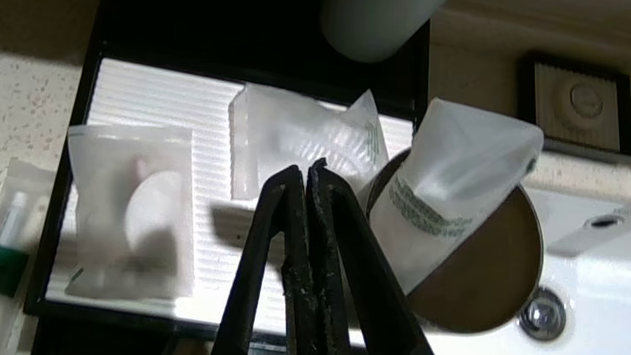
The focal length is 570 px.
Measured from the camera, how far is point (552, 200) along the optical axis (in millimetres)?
502

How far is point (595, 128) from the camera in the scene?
0.485 meters

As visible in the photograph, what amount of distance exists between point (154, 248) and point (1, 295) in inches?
4.31

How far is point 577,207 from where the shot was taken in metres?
0.515

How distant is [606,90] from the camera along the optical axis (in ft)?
1.647

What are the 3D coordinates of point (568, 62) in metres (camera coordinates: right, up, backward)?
(0.209, 0.095, -0.498)

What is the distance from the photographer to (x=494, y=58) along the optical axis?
0.495m

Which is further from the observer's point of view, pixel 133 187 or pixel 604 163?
pixel 604 163

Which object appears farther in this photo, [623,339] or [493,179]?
[623,339]

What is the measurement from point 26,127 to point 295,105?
18.8 cm

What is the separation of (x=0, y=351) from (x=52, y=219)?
0.311ft

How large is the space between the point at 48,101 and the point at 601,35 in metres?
0.430

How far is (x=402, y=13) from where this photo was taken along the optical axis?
32.9 cm

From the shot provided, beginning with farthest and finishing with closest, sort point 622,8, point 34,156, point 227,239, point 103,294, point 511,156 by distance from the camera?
point 622,8, point 34,156, point 227,239, point 103,294, point 511,156

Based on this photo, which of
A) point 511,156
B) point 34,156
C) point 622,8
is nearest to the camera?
point 511,156

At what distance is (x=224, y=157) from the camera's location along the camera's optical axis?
0.329 m

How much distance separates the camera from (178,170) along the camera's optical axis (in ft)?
1.025

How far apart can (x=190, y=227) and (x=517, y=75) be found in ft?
1.065

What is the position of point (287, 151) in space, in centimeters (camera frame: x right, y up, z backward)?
(-1.7, 1.5, -32.7)

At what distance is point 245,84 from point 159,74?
0.053m

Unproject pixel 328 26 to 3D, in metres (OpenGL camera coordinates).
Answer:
(0.007, 0.096, -0.368)

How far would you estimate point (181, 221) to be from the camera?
0.997ft

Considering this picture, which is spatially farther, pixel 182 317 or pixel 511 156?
pixel 182 317
